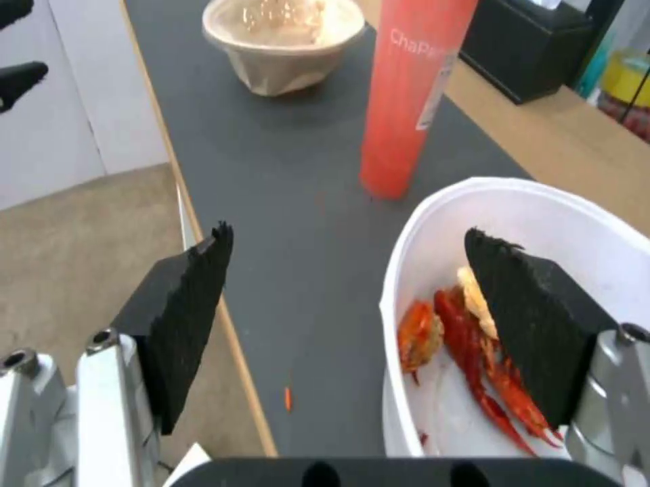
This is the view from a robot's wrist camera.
(1) how far point (174, 404) from point (277, 236)
Use cm. No need to be exact.
Solution: 25 centimetres.
(2) how far point (81, 270) from the red scraps at (474, 352)
Use cm. No need to be exact.
Solution: 133 centimetres.
(3) how far point (609, 249) from point (344, 81)
Use cm. No need to be exact.
Solution: 37 centimetres.
(4) how far point (351, 148) from point (433, 229)
Use cm. No need to be exact.
Solution: 20 centimetres.
(5) Guess how far the red scraps at (474, 352) is from the lens. Use cm. No need to be exact.
Solution: 25 centimetres.
(6) Is point (351, 148) at less than 100 centimetres from the camera?
Solution: Yes.
(7) Which is further into the scene, point (609, 249) or point (277, 236)?
Solution: Point (277, 236).
